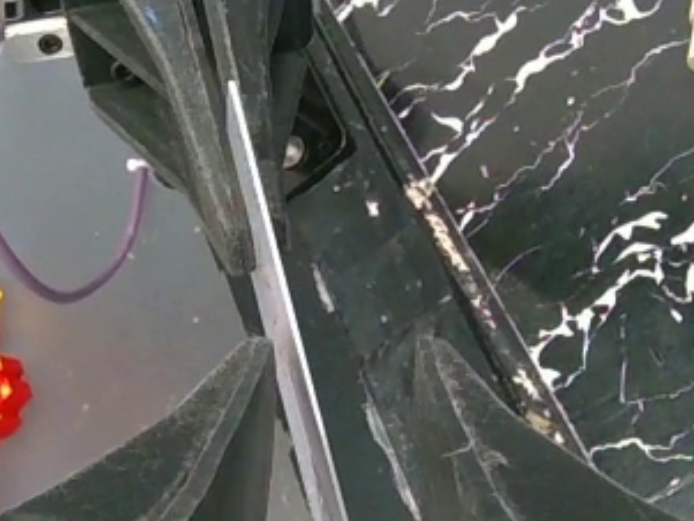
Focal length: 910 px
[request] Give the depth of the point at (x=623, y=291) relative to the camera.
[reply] That's 39.7 cm.
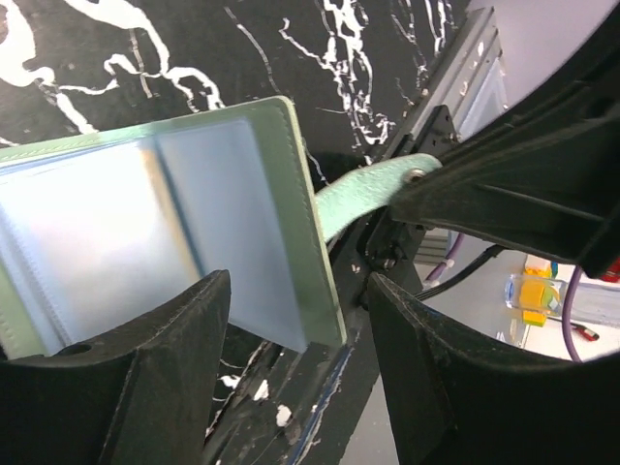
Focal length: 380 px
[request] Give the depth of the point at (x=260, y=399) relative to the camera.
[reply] That's 23.8 cm.
